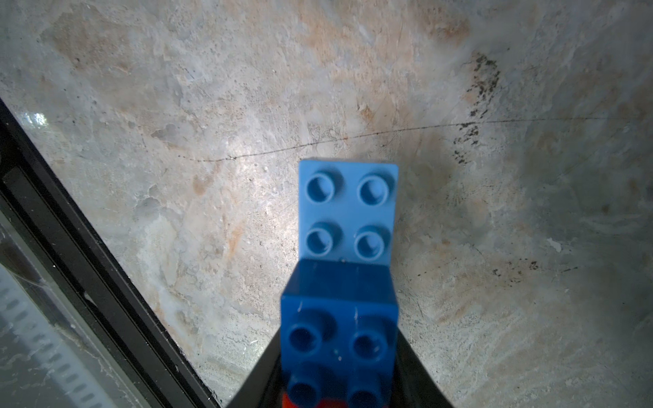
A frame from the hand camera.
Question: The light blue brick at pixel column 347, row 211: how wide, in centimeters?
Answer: Roughly 3.0 cm.

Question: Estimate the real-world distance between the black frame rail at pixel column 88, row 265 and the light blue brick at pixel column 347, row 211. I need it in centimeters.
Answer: Best guess: 23.2 cm.

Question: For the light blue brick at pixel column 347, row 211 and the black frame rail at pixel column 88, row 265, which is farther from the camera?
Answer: The black frame rail is deeper.

